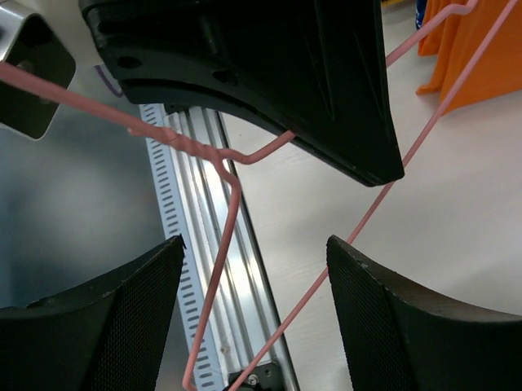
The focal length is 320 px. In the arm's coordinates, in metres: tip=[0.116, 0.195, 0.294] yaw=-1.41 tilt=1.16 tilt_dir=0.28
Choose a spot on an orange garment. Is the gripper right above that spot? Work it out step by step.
Orange garment: pixel (495, 76)
Spot straight below the gripper: (313, 270)
Error right in the picture ~ 0.214 m
Error up in the picture ~ 0.198 m
Picture right, in the arm's axes = (cos(yaw), sin(yaw)) = (cos(-1.41), sin(-1.41)) = (0.160, -0.987)
Picture up, in the arm's axes = (-sin(yaw), cos(yaw)) = (0.987, 0.160)
Move = error right * picture right + error up * picture up = 0.214 * (0.160, -0.987) + 0.198 * (0.987, 0.160) = (0.230, -0.180) m
New position = tip + move = (0.116, 0.195) + (0.230, -0.180) = (0.346, 0.015) m
Length of the move = sqrt(0.230**2 + (-0.180)**2) = 0.292 m
Lined up (within 0.02 m)? 0.292 >= 0.02, so no
